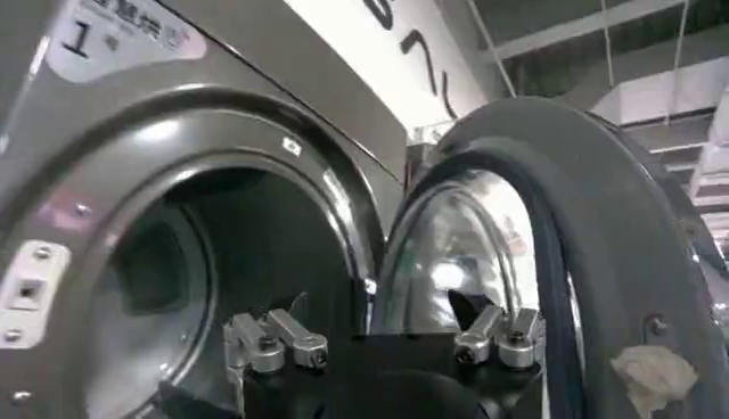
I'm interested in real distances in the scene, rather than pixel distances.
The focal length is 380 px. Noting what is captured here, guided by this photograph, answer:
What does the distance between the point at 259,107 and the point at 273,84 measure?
43mm

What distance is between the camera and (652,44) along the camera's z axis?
4.713 meters

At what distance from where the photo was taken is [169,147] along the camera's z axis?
41.9cm

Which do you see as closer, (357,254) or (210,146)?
(210,146)

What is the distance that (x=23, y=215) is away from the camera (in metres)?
0.314

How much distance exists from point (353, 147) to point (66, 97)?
0.419m

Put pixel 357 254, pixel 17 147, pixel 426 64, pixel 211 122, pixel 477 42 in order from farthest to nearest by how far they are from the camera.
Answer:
1. pixel 477 42
2. pixel 426 64
3. pixel 357 254
4. pixel 211 122
5. pixel 17 147

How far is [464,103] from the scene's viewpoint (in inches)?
154.74

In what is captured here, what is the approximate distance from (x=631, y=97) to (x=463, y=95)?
2809 millimetres

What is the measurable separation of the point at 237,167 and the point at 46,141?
207mm

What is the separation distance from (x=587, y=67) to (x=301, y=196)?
230.83 inches

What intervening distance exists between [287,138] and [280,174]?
56 millimetres

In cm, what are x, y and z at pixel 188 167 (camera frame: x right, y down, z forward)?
(-20.7, -5.4, 43.8)

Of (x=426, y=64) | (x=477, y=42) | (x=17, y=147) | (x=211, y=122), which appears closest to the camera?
(x=17, y=147)

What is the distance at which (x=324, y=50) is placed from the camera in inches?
24.24

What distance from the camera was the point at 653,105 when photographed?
5107mm

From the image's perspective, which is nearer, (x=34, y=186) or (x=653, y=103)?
(x=34, y=186)

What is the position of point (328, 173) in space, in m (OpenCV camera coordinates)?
(-0.063, -0.069, 0.639)

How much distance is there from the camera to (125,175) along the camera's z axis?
0.383 m

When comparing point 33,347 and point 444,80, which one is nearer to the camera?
point 33,347

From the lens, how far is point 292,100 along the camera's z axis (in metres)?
0.550

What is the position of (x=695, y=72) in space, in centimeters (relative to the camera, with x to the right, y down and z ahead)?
(392.6, -169.2, 445.1)

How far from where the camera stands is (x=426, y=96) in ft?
10.205
